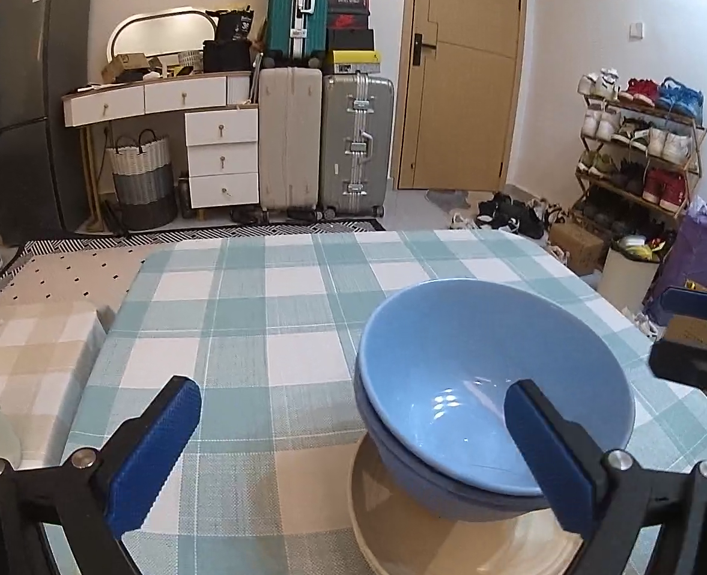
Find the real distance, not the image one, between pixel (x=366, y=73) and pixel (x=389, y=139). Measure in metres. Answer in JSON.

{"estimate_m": 0.456}

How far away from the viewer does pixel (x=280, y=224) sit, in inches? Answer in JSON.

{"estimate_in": 87.2}

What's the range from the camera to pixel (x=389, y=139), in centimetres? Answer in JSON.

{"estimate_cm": 211.3}

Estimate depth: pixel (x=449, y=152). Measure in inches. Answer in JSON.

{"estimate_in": 115.3}

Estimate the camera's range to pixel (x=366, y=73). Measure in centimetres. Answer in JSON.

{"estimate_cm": 200.7}

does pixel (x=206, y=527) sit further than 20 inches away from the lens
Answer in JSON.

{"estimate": false}

